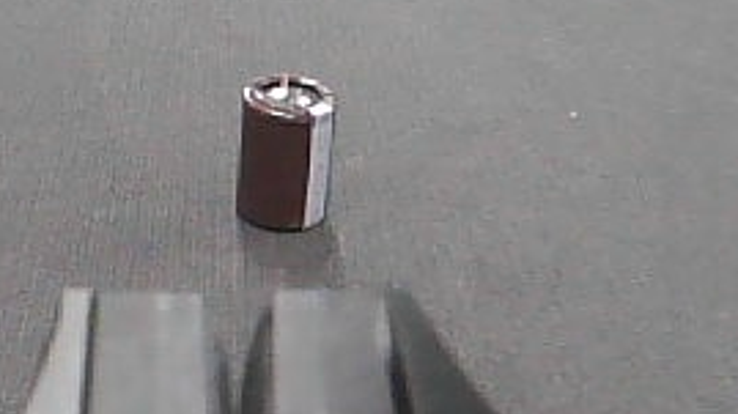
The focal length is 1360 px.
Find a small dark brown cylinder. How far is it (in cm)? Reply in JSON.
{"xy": [286, 157], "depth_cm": 41.1}
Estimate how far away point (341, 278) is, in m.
0.415
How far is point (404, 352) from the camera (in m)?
0.103
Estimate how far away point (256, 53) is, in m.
0.549
